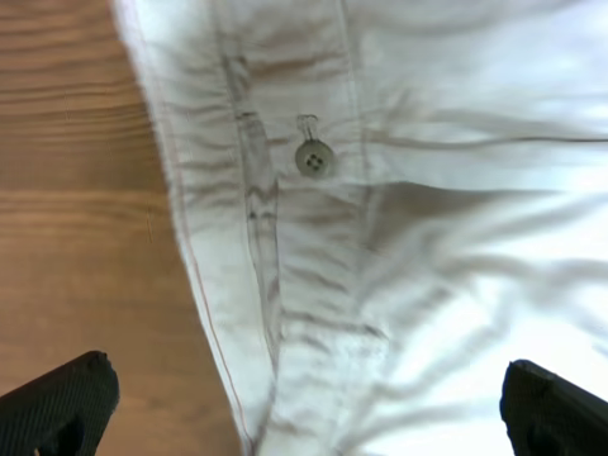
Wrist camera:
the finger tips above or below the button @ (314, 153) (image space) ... Below.
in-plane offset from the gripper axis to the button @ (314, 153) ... 0.3 cm right, 2.2 cm up.
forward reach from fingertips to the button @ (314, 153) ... 10.8 cm.
